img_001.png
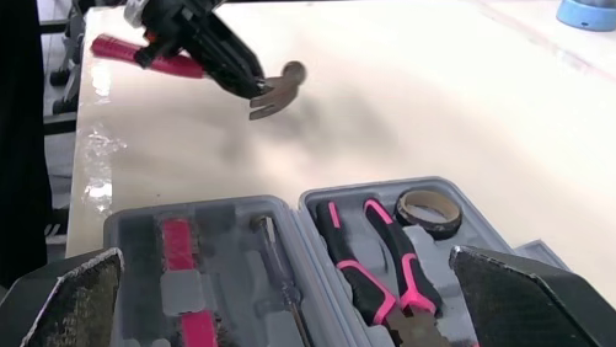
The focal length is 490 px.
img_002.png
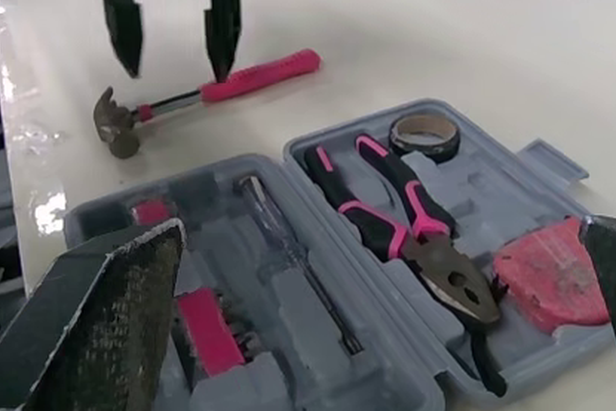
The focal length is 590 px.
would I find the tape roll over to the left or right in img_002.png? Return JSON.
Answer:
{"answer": "right"}
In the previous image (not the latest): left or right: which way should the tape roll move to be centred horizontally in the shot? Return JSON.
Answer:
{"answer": "left"}
